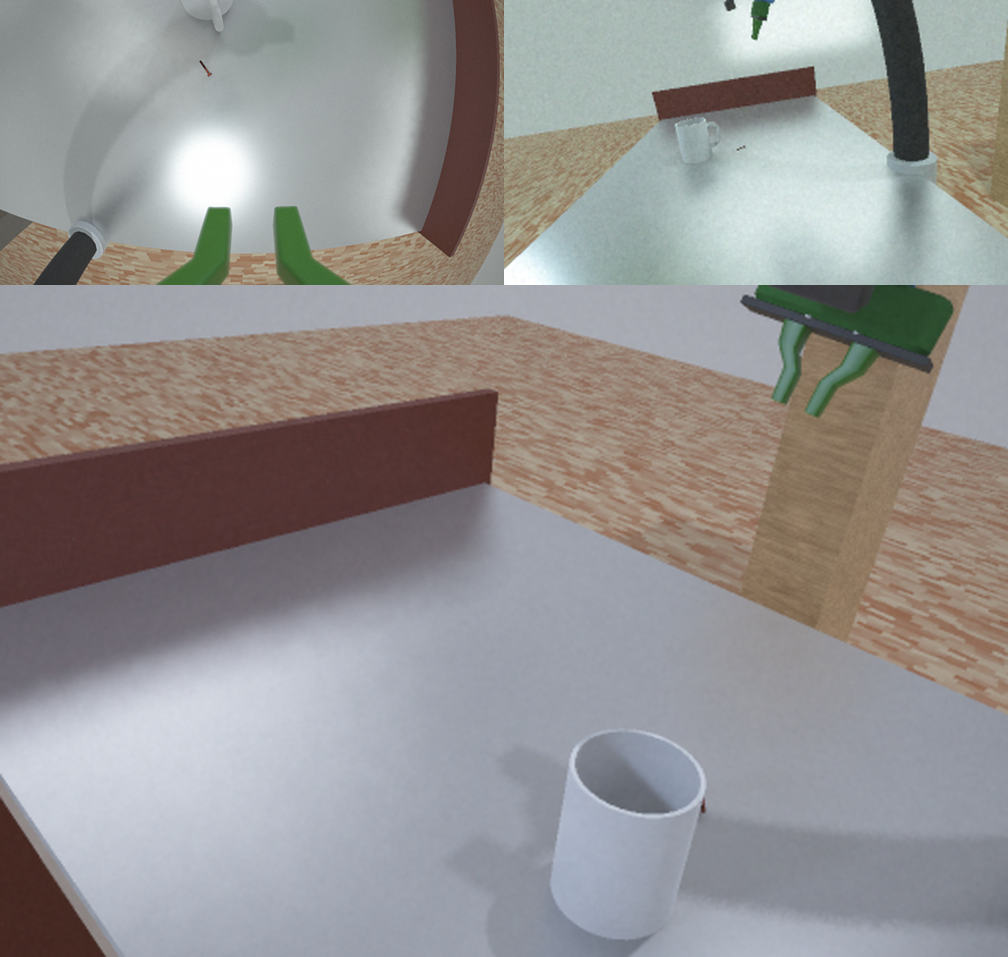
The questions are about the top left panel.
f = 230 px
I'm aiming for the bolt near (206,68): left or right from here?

Left

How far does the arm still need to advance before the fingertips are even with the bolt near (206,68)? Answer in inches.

11.1 inches

